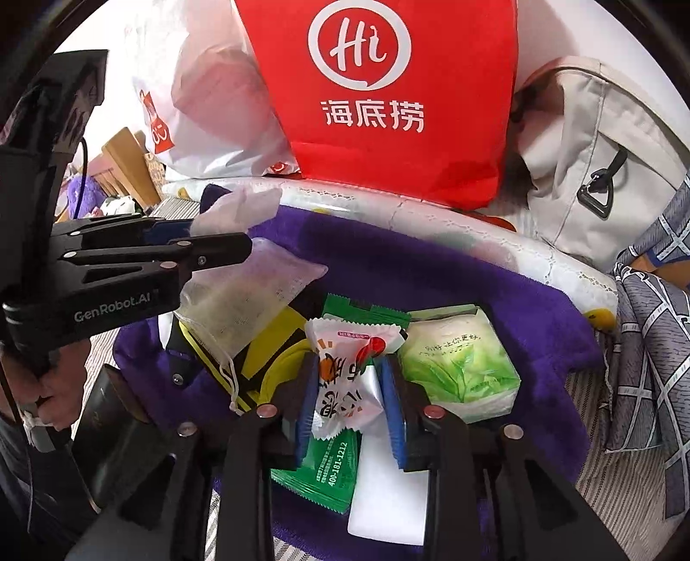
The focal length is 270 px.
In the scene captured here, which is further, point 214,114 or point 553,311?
point 214,114

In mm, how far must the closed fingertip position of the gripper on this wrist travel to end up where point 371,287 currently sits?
80

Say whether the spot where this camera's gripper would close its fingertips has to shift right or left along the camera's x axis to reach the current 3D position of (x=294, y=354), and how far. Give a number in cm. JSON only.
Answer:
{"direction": "left", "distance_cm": 3.5}

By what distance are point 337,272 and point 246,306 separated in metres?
0.08

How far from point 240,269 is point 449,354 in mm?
155

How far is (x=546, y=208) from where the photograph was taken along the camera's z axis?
0.606 feet

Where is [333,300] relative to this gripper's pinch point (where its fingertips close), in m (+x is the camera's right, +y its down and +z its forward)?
(-0.012, -0.032, 0.041)

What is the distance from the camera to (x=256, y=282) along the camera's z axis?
0.18 meters

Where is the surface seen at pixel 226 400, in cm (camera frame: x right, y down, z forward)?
(-9.4, 8.1, 17.5)

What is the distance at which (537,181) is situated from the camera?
185 mm

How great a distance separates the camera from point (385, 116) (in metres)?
0.18

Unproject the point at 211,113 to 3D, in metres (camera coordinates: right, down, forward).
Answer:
(-0.157, -0.203, 0.217)

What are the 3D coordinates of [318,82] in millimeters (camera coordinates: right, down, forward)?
(-29, -184, 177)

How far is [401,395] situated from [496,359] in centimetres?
5.6

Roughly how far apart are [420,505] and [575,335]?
0.13m

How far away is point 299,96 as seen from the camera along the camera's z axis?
0.650 feet

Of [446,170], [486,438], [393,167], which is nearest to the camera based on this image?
[486,438]

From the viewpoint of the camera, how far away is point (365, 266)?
0.661 ft

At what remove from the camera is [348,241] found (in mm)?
202

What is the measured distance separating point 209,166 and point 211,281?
0.20 m

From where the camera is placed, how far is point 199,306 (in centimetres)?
16.2

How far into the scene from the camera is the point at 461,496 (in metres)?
0.04

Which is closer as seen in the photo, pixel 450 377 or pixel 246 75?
pixel 450 377

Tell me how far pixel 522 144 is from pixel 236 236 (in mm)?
236

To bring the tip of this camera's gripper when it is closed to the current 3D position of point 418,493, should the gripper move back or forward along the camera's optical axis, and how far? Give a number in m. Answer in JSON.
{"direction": "back", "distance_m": 0.030}

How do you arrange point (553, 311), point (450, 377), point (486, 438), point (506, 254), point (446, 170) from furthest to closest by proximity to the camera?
point (446, 170)
point (506, 254)
point (553, 311)
point (450, 377)
point (486, 438)

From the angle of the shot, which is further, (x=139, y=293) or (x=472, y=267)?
(x=472, y=267)
